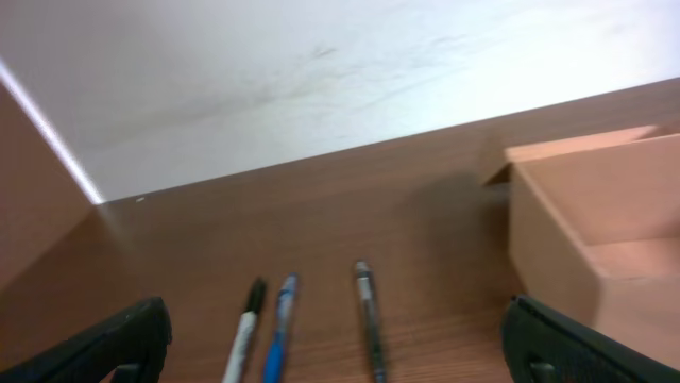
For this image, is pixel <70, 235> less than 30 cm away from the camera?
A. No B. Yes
A. No
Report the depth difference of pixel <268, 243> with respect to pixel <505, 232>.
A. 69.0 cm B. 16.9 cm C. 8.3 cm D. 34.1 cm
C. 8.3 cm
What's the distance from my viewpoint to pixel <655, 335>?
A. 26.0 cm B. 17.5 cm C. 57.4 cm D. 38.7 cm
B. 17.5 cm
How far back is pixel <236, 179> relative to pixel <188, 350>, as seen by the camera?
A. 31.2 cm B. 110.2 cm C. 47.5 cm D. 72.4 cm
A. 31.2 cm
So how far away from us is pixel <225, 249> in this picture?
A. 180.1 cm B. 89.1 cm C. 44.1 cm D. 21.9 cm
C. 44.1 cm
